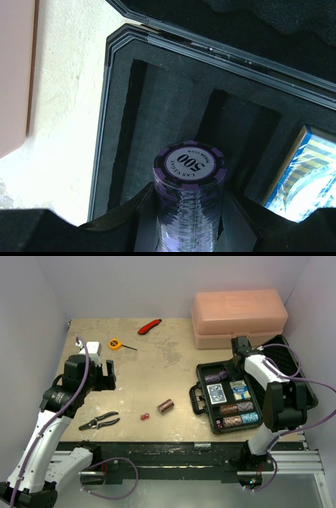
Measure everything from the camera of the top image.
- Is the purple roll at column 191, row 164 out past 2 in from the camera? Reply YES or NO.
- YES.
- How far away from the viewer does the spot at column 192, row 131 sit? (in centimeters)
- Approx. 13.9 cm.
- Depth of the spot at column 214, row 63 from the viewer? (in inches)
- Approx. 4.7 in.
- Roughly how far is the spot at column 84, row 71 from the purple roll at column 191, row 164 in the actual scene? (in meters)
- Approx. 0.153 m.
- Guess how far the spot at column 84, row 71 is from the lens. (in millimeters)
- Approx. 219 mm.
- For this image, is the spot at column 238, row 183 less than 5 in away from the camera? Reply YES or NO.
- NO.
